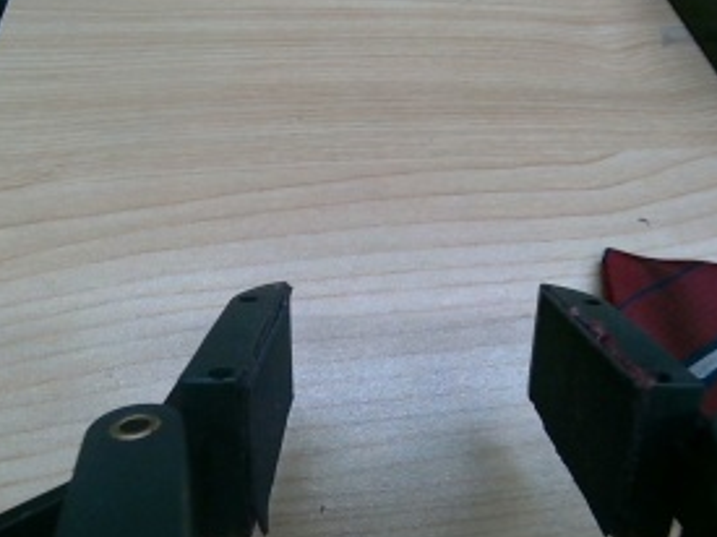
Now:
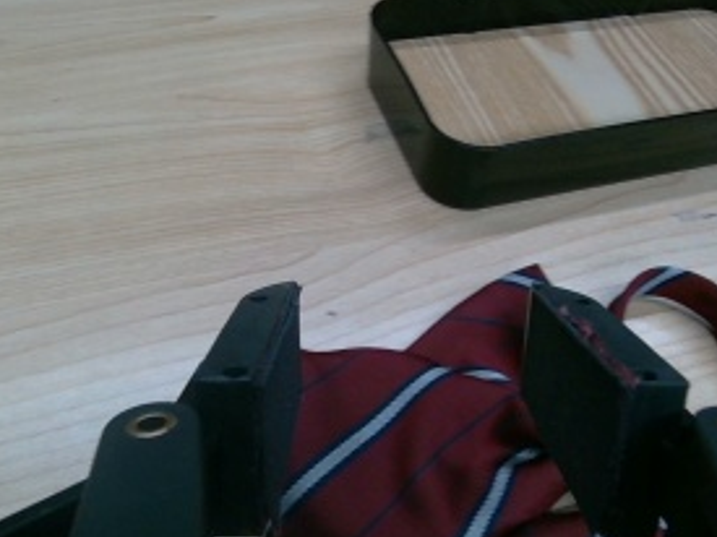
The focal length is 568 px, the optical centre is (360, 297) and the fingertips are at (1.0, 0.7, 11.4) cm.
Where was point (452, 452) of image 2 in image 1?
out of view
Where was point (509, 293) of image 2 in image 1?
out of view
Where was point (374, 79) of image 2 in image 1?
out of view
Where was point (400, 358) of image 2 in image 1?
out of view
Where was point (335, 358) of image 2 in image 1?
[668, 267]
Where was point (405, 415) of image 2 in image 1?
out of view
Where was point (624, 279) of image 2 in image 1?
out of view
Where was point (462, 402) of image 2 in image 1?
out of view
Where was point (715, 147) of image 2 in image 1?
out of view
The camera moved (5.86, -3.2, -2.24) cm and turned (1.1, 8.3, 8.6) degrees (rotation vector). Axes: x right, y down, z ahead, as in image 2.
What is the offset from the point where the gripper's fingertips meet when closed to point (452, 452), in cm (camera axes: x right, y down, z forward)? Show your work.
Same point in image 1: out of view, so can't triangulate
Depth by eye ≈ 14.9 cm
Right of the camera = (x − centre x) × depth / focal length = (452 − 360) × 14.9 / 568 = 2.4 cm
Down from the camera = (y − centre y) × depth / focal length = (452 − 297) × 14.9 / 568 = 4.1 cm
Offset = (right, down, depth) − fingertips = (2.4, 4.1, 14.9) − (1.0, 0.7, 11.4) = (1.4, 3.4, 3.5) cm
Between the fingers? no
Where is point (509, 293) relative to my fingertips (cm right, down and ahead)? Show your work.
Same point in image 1: out of view, so can't triangulate
Depth by eye ≈ 18.0 cm
Right of the camera = (x − centre x) × depth / focal length = (509 − 360) × 18.0 / 568 = 4.7 cm
Down from the camera = (y − centre y) × depth / focal length = (293 − 297) × 18.0 / 568 = -0.1 cm
Offset = (right, down, depth) − fingertips = (4.7, -0.1, 18.0) − (1.0, 0.7, 11.4) = (3.7, -0.8, 6.6) cm
Between the fingers? no
